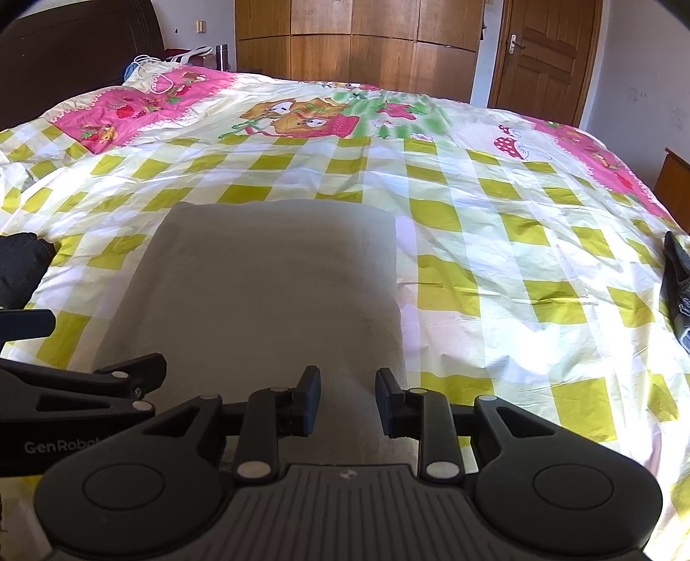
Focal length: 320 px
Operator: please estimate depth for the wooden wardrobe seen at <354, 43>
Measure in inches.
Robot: About 62.8 in.
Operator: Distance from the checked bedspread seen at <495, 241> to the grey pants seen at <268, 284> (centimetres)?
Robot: About 23.3 cm.
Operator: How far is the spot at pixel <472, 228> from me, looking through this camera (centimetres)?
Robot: About 31.9 cm.
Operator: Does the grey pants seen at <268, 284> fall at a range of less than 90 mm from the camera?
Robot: Nope.
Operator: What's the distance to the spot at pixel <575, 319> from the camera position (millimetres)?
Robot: About 235 mm.
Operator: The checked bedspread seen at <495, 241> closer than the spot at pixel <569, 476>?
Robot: Nope.
